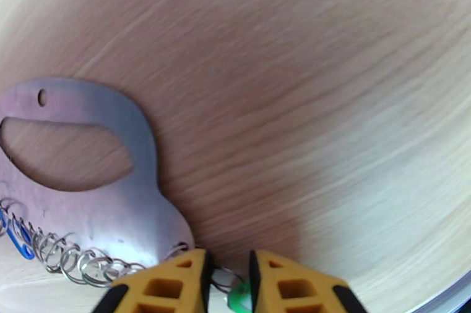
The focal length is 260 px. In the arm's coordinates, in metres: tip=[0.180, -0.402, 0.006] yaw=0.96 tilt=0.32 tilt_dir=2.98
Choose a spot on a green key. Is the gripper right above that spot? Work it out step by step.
Green key: at (238, 297)
Spot straight below the gripper: (236, 256)
Offset right in the image: about 0.003 m
Offset up in the image: about -0.014 m
Image right, in the arm's axes = (cos(yaw), sin(yaw)) = (cos(0.96), sin(0.96)) = (0.574, 0.819)
Image up, in the arm's axes = (-sin(yaw), cos(yaw)) = (-0.819, 0.574)
Move = offset right * image right + offset up * image up = 0.003 * (0.574, 0.819) + (-0.014) * (-0.819, 0.574) = (0.013, -0.006) m
Goal = tip + move = (0.180, -0.402) + (0.013, -0.006) = (0.193, -0.408) m
Distance to move = sqrt(0.013^2 + (-0.006)^2) = 0.014 m
Lined up (within 0.02 m)? 0.014 < 0.02, so yes
